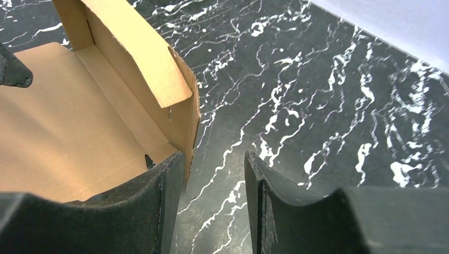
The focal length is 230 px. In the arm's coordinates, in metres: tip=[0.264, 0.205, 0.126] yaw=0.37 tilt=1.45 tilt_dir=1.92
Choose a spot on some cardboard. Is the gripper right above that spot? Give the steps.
Cardboard: pixel (105, 111)
Spot straight below the gripper: (201, 203)
Offset right in the image: about -0.121 m
Offset up in the image: about 0.106 m
Image right, in the arm's axes = (cos(yaw), sin(yaw)) = (cos(0.37), sin(0.37)) = (0.932, 0.362)
Image up, in the arm's axes = (-sin(yaw), cos(yaw)) = (-0.362, 0.932)
Move = offset right * image right + offset up * image up = -0.121 * (0.932, 0.362) + 0.106 * (-0.362, 0.932) = (-0.151, 0.055) m
Target = tip + move = (0.264, 0.205) + (-0.151, 0.055) = (0.113, 0.260) m
Length of the move = sqrt((-0.151)^2 + 0.055^2) = 0.161 m
Lined up (within 0.02 m)? 0.161 >= 0.02, so no
